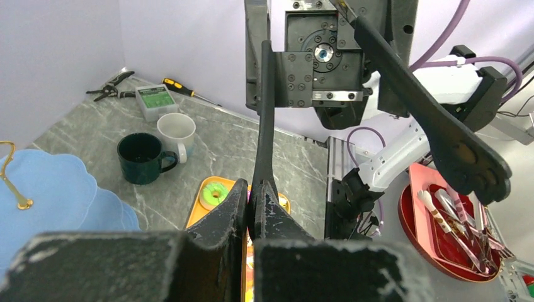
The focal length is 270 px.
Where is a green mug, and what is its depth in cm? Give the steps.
Position in the image: (142, 153)
Opposite edges: (129, 134), (157, 176)
Size in pixels = √((157 - 129)² + (176 - 134)²) = 50 px
Real size ≈ 11.1 cm
Distance from the camera = focal length × real size / size in pixels = 270 × 11.1 / 50 = 59.9 cm
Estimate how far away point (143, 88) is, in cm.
76.2
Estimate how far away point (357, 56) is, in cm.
24.6
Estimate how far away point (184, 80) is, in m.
0.88
